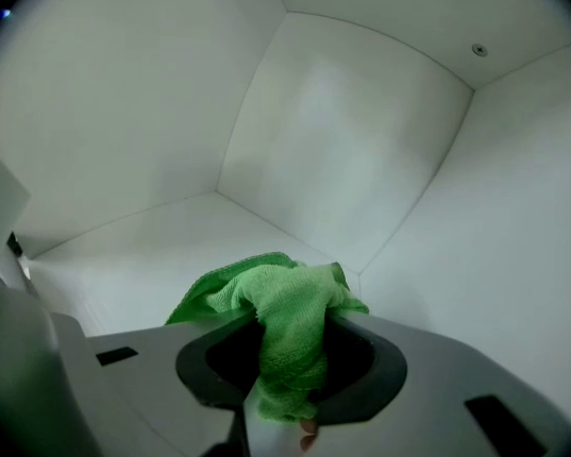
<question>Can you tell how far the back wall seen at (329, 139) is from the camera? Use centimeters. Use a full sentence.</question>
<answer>Relative to the camera, the back wall seen at (329, 139) sits at a depth of 16.7 cm.</answer>
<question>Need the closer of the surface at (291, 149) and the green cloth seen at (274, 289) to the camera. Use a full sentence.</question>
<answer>Between the surface at (291, 149) and the green cloth seen at (274, 289), the one that comes first in depth is the green cloth seen at (274, 289).</answer>
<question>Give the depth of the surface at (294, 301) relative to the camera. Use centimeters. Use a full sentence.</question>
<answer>Along the camera's viewing axis, the surface at (294, 301) is 8.2 cm out.</answer>
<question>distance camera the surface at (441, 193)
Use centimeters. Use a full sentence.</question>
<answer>The estimated depth of the surface at (441, 193) from the camera is 11.6 cm.</answer>
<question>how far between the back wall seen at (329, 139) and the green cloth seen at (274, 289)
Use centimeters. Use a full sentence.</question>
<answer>distance from the back wall seen at (329, 139) to the green cloth seen at (274, 289) is roughly 16.8 cm</answer>
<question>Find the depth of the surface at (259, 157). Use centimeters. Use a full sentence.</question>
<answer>The distance from the camera to the surface at (259, 157) is 20.0 cm.</answer>
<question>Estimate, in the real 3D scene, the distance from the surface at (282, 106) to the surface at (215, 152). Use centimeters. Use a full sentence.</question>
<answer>A straight line from the surface at (282, 106) to the surface at (215, 152) would be 10.4 cm long.</answer>
